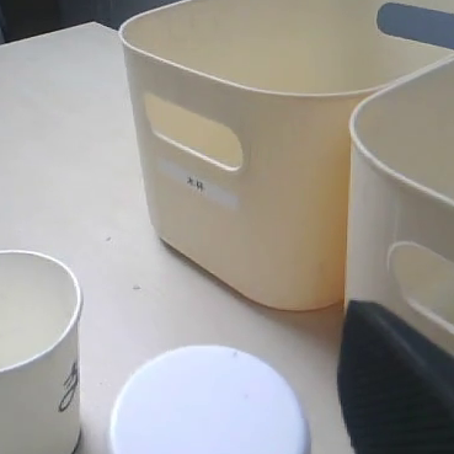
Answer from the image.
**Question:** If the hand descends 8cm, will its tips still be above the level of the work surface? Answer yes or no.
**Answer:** Yes

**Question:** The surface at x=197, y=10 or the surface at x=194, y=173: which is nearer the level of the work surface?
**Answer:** The surface at x=194, y=173

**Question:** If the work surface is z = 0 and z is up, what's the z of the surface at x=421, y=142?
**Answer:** About 10.6cm

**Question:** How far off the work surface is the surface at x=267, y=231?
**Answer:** About 6.0cm

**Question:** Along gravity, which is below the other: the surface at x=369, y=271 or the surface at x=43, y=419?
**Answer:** The surface at x=43, y=419

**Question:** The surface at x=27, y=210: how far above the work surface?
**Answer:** About 0.0cm

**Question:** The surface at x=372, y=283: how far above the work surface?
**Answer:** About 8.6cm

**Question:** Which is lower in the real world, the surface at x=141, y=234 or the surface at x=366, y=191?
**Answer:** The surface at x=141, y=234

